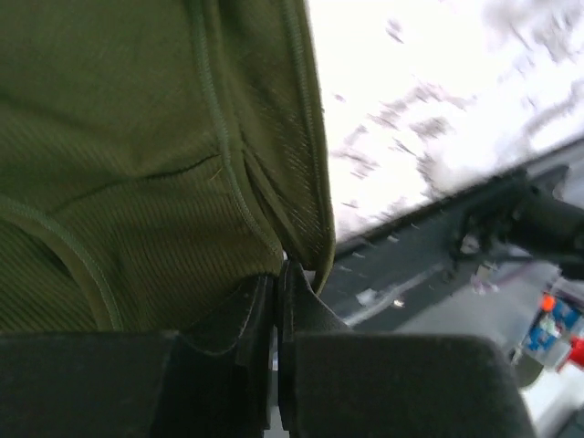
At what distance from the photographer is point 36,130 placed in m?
0.116

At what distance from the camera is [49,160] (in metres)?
0.120

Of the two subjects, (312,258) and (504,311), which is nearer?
(312,258)

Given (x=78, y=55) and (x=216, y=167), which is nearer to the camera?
(x=78, y=55)

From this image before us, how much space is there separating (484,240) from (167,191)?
328 millimetres

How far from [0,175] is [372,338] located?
13.7 centimetres

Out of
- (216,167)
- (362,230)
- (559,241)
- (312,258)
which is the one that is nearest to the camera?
(216,167)

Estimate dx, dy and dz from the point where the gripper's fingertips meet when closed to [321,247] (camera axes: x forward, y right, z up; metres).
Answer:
(0.020, 0.019, 0.007)

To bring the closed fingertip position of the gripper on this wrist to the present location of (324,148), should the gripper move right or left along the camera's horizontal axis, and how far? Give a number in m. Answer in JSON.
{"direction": "right", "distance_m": 0.020}

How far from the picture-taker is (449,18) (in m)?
0.203

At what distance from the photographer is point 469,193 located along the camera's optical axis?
1.042 feet

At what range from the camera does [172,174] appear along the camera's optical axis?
0.142 metres

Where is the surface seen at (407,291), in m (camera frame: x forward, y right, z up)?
(0.328, 0.103, -0.063)

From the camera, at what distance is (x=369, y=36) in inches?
6.95

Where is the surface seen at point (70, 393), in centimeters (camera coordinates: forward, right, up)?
(3.0, -1.9, -1.4)

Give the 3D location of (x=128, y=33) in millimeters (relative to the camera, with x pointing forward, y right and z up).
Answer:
(121, -57, 65)

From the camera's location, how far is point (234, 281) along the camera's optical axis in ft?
0.488

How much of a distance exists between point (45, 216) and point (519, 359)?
0.944 m

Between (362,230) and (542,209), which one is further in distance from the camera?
(542,209)

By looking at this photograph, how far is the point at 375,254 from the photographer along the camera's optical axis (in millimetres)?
272

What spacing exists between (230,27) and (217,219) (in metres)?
0.075

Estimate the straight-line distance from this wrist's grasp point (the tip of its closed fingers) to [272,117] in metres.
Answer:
0.065

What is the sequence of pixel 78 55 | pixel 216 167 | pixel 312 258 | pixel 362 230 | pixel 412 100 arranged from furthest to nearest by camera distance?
pixel 362 230
pixel 412 100
pixel 312 258
pixel 216 167
pixel 78 55

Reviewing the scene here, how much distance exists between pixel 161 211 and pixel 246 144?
0.045 m

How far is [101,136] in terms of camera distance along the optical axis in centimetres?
12.7

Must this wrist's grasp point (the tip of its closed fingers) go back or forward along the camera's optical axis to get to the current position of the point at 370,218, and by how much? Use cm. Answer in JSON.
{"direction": "forward", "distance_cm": 9.9}

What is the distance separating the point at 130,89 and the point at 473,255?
35.0 cm
